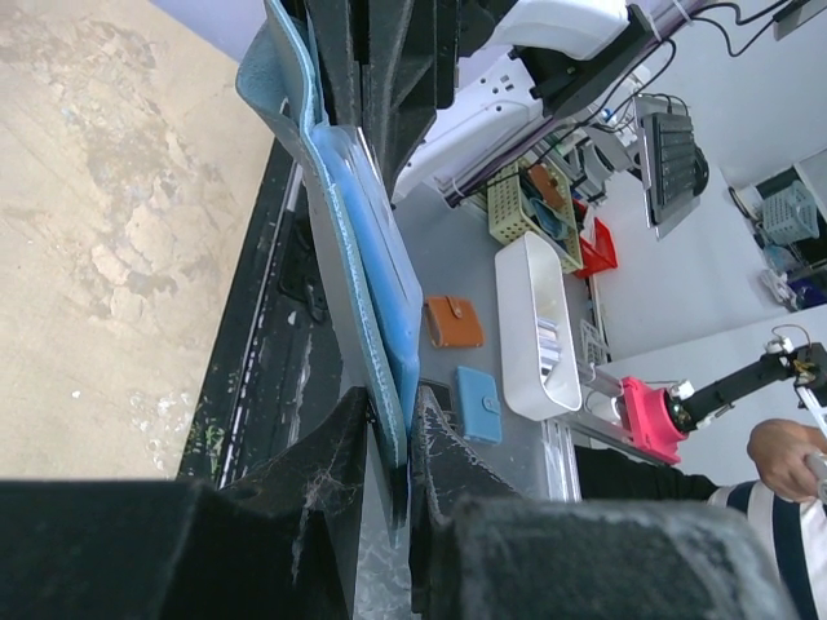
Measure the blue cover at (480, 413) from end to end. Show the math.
Physical span ~ 10.3 cm
Opposite edges: (477, 371), (482, 440)
Span in pixels = sqrt((482 - 477)**2 + (440 - 371)**2) = 69 px
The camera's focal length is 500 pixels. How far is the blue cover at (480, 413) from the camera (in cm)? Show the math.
Depth = focal length * physical span / span in pixels = 500 * 10.3 / 69 = 74.6 cm
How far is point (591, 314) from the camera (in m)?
3.114
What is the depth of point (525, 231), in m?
0.952
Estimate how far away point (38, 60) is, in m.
0.515
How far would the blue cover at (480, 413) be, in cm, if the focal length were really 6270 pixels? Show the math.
Depth = focal length * physical span / span in pixels = 6270 * 10.3 / 69 = 936.0 cm
